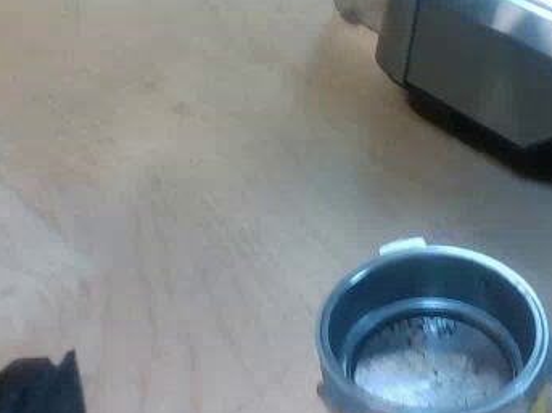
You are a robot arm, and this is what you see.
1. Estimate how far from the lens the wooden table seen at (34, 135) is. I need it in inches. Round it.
I'd estimate 15 inches.
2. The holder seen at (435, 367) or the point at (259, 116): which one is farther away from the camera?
The point at (259, 116), I'd say.
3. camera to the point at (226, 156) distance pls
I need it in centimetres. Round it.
It's 37 centimetres away.
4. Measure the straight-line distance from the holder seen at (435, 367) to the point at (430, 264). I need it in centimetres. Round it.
Looks like 3 centimetres.
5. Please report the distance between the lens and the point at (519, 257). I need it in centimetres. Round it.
Maybe 31 centimetres.
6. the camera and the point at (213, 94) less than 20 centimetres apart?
no
